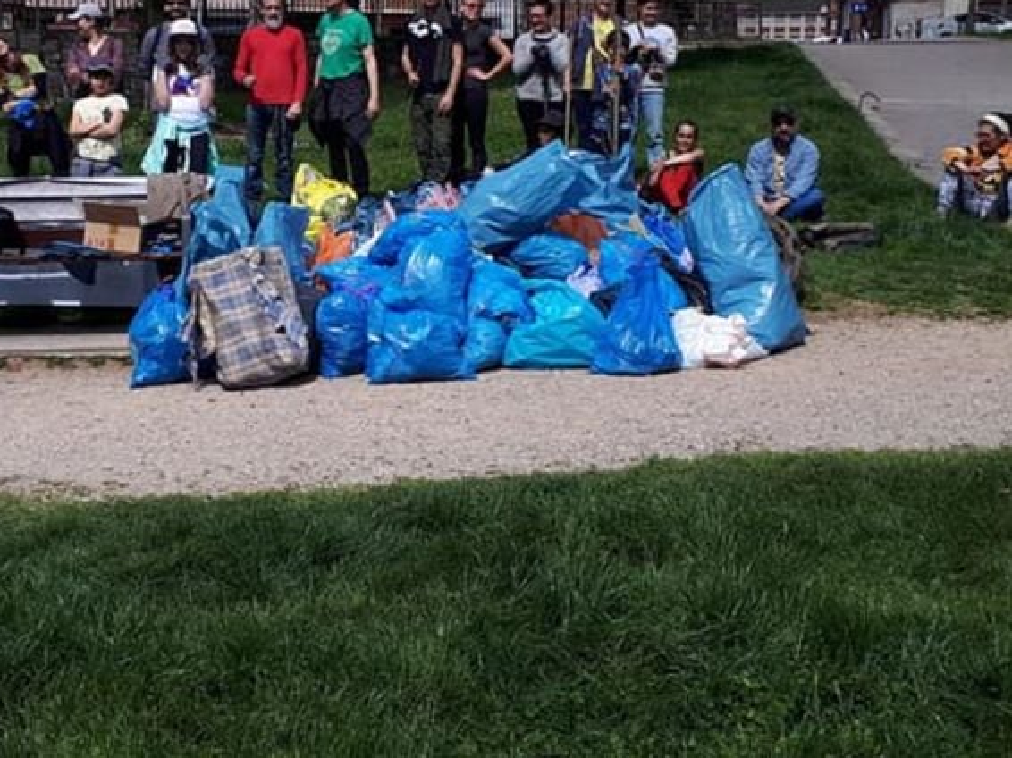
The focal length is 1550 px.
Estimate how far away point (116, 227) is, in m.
8.34
